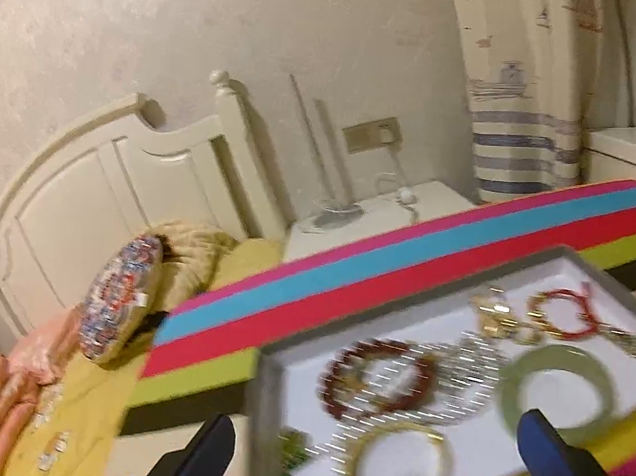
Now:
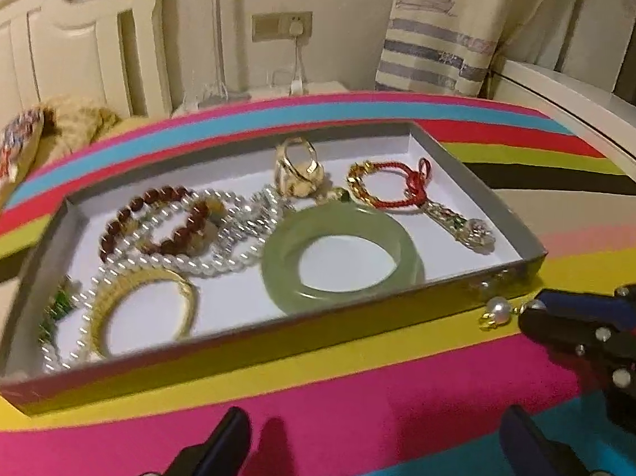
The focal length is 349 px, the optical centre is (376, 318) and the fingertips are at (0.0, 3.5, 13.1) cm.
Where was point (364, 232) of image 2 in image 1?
[565, 365]
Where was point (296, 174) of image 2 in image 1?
[499, 323]
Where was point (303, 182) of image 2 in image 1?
[504, 327]
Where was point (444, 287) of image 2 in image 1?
out of view
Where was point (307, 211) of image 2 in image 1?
[519, 356]
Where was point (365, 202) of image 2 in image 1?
[553, 335]
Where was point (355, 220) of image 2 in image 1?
[556, 357]
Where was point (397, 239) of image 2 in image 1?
[594, 370]
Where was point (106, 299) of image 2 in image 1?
[353, 452]
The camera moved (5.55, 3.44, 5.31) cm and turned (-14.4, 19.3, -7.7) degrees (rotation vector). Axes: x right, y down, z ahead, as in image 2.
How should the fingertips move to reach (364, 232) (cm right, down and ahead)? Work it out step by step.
Same point in image 1: (565, 365)
Lens distortion: too large to triangulate
Estimated depth ≈ 19.1 cm
Right of the camera ≈ -0.7 cm
Down from the camera ≈ -4.9 cm
From the fingertips = (right, down, depth) - fingertips = (-0.7, -4.9, 19.1) - (0.0, 3.5, 13.1) = (-0.7, -8.4, 6.0) cm
Would the fingertips close on that exact spot? no
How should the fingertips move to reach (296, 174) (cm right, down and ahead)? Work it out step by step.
Same point in image 1: (499, 323)
Lens distortion: too large to triangulate
Estimated depth ≈ 19.3 cm
Right of the camera ≈ -4.8 cm
Down from the camera ≈ -8.7 cm
From the fingertips = (right, down, depth) - fingertips = (-4.8, -8.7, 19.3) - (0.0, 3.5, 13.1) = (-4.8, -12.2, 6.2) cm
Would the fingertips close on that exact spot? no
